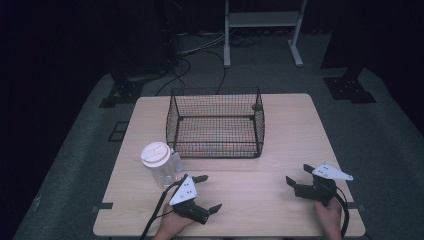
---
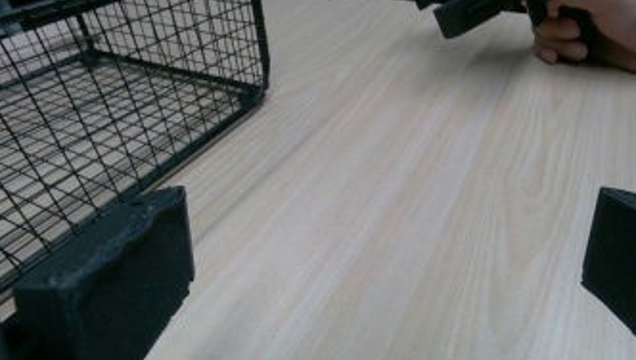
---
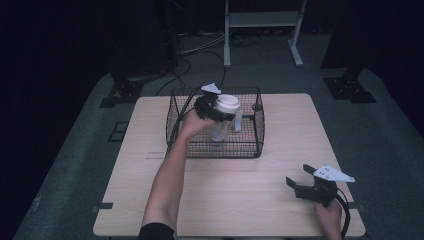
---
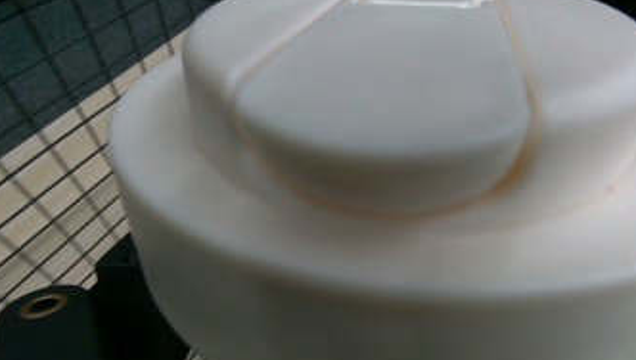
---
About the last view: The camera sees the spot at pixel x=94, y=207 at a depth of 0.256 meters.
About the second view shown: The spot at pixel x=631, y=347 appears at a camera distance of 0.143 meters.
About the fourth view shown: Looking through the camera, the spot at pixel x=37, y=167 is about 0.271 meters away.
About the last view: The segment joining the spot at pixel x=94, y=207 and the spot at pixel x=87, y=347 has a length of 0.213 meters.
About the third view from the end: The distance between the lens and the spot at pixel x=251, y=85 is 0.312 meters.
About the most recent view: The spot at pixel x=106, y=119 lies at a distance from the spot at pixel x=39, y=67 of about 1.146 meters.
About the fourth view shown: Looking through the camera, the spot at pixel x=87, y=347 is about 0.066 meters away.
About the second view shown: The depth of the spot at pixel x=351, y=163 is 0.245 meters.
